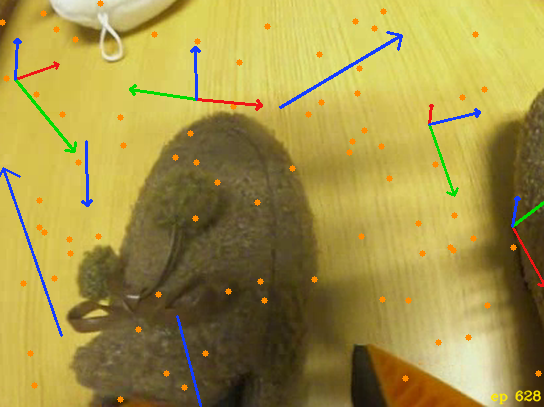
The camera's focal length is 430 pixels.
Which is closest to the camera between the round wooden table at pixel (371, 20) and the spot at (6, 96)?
The round wooden table at pixel (371, 20)
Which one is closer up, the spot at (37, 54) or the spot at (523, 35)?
The spot at (523, 35)
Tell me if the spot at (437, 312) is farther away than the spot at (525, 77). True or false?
False
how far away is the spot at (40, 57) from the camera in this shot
33.0 centimeters
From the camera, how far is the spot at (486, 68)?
22.2 centimeters
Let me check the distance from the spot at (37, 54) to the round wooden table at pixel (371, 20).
29.3 centimeters
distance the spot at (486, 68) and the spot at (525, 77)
2.5 centimeters
